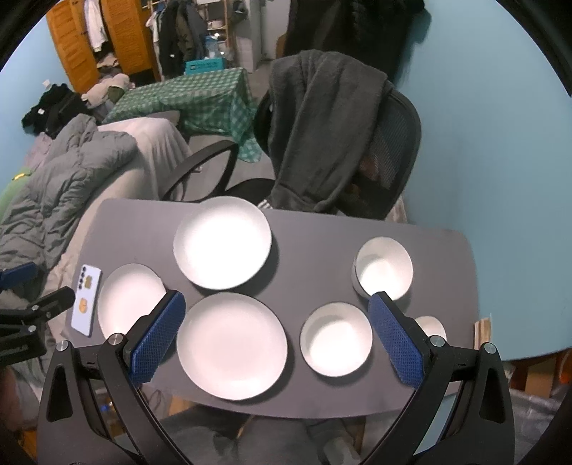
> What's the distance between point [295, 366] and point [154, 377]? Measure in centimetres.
about 25 cm
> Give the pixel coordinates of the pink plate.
no pink plate in view
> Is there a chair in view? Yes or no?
yes
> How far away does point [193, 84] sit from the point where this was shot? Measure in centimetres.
about 124 cm
